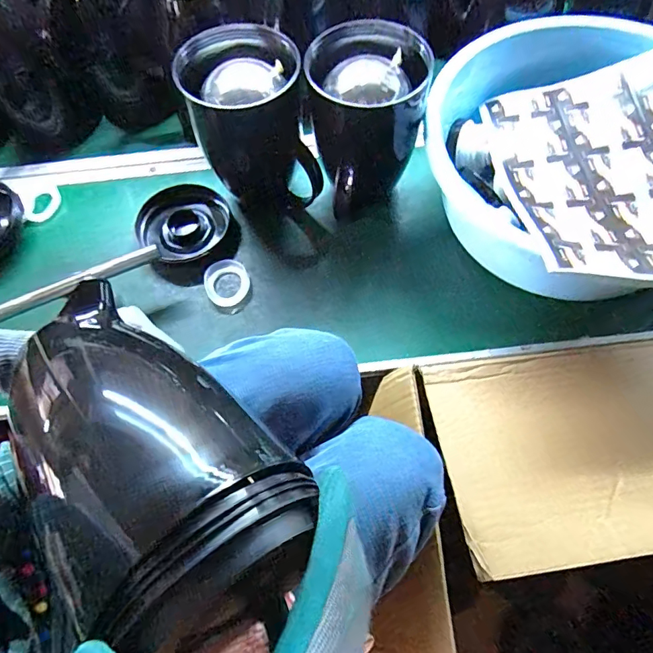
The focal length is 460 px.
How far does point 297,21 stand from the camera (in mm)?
619

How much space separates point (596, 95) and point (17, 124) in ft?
2.715

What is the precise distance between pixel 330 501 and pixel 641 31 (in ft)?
2.215

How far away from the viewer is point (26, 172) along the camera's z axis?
663 mm

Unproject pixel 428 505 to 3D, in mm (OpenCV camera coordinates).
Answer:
(78, 137, 353)

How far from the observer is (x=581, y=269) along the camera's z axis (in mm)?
406

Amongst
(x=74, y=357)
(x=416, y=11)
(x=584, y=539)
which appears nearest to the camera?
(x=74, y=357)

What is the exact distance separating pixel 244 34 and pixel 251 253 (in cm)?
24.4

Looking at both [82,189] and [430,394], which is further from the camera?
[82,189]

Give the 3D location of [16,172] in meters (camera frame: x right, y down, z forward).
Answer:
(-0.444, -0.221, 0.662)

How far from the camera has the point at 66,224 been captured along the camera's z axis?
0.631 m

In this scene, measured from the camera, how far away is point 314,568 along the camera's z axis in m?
0.207

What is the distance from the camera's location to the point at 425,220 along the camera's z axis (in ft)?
1.966

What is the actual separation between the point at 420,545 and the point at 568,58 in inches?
23.91

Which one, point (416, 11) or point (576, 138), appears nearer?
point (576, 138)

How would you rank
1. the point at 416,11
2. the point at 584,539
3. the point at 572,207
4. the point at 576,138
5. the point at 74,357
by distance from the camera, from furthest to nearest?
the point at 416,11 > the point at 576,138 > the point at 572,207 > the point at 584,539 > the point at 74,357

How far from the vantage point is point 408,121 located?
52.2 centimetres

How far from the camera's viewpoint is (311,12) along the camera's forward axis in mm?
628

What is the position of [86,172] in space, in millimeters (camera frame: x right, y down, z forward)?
(-345, -221, 665)

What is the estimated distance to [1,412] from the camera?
52.0cm

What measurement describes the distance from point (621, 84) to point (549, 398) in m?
0.403

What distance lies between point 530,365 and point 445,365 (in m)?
0.092

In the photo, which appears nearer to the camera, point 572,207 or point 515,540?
point 515,540
